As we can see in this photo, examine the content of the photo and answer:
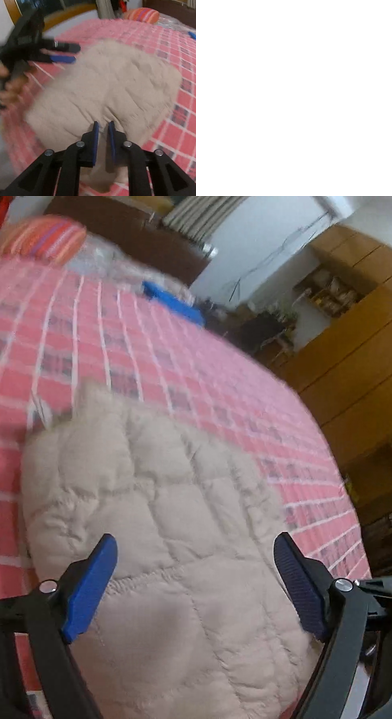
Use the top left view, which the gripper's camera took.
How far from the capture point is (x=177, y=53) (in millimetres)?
289

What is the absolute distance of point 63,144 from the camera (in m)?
0.137

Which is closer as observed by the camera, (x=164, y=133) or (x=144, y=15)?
(x=164, y=133)

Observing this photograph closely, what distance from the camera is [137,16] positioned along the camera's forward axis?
0.994 m

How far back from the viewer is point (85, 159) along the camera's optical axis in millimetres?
68

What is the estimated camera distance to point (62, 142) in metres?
0.138

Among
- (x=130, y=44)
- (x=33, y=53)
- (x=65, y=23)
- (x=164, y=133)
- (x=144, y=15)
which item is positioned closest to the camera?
(x=33, y=53)

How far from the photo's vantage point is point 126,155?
0.070 metres

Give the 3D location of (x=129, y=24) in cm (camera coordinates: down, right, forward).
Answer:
(-50.6, 20.9, 54.4)

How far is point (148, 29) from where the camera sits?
17.81 inches

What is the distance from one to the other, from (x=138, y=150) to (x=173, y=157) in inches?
5.68

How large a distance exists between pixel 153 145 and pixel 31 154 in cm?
29.2

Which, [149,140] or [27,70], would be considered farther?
[149,140]

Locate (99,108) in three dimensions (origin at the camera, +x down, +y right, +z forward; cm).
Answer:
(1.6, 0.3, 16.0)

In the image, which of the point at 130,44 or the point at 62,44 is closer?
the point at 62,44

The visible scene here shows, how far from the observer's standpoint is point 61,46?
0.575 ft

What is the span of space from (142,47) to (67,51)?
0.298 metres

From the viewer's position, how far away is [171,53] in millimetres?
296

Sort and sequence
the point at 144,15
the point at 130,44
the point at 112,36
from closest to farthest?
1. the point at 130,44
2. the point at 112,36
3. the point at 144,15

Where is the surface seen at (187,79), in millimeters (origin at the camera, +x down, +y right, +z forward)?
(-54, 257, 211)

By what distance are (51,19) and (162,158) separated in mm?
1766

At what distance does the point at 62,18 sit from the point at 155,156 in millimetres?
1824

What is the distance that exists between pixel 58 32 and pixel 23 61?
5.171ft
